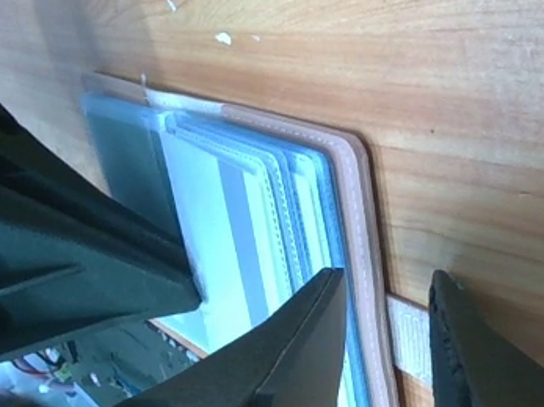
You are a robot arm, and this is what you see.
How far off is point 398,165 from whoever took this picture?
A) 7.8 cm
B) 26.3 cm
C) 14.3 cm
C

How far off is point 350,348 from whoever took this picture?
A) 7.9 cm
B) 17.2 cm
B

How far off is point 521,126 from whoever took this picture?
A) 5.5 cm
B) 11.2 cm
B

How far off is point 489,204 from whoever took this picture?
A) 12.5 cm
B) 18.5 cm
A

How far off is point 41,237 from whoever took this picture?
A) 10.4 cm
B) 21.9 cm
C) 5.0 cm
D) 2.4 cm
B

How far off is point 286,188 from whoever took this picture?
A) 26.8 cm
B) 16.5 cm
B

